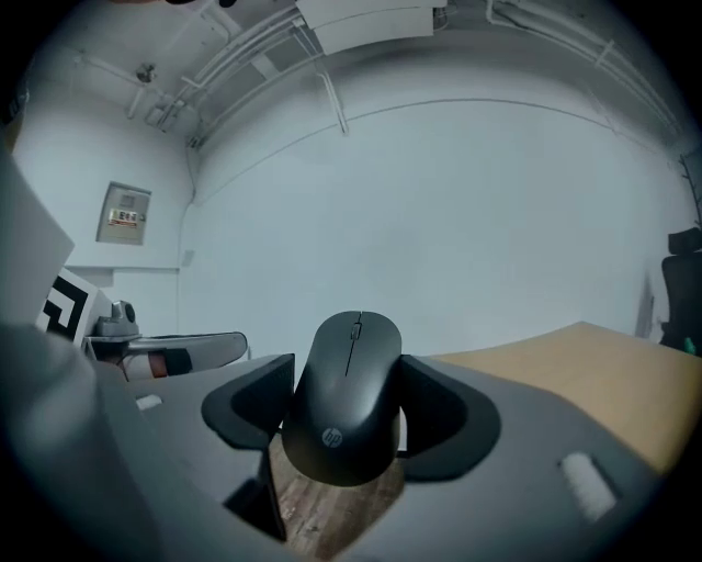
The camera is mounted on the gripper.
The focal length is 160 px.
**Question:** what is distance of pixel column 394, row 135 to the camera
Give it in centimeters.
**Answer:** About 72.3 centimeters.

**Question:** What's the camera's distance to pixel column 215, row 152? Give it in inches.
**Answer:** About 48.0 inches.

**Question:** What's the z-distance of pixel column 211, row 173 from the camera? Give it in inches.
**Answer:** About 47.3 inches.

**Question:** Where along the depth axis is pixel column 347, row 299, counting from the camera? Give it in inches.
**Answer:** About 30.6 inches.

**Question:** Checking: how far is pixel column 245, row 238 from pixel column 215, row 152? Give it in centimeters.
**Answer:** About 129.7 centimeters.

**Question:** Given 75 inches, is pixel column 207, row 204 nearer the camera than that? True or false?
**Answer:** True.

